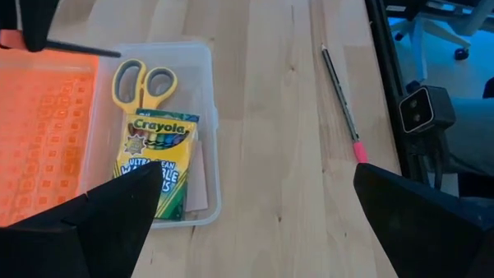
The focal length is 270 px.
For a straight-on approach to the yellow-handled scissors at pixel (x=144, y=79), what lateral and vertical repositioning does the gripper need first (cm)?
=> 12.3cm left, 0.5cm up
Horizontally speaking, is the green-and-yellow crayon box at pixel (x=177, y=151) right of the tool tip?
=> Nope
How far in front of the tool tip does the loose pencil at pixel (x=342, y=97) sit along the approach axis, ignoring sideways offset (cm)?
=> Approx. 24.5cm
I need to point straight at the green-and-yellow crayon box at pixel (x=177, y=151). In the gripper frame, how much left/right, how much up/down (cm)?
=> 6.6cm left, 5.1cm down
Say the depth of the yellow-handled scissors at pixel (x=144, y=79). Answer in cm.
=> Approx. 33.3cm
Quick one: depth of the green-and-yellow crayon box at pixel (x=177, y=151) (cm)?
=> Approx. 26.1cm
